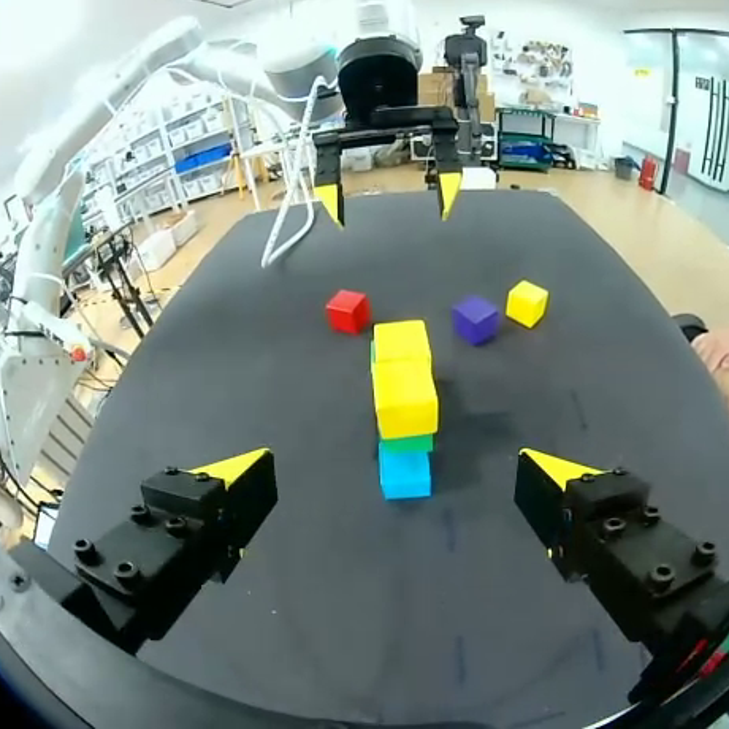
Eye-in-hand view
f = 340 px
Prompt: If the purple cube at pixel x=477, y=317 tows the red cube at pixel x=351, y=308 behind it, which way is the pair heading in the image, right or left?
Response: right

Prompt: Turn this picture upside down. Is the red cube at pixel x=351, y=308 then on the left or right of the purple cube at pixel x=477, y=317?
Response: right

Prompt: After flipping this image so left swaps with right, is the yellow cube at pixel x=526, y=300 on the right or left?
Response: left

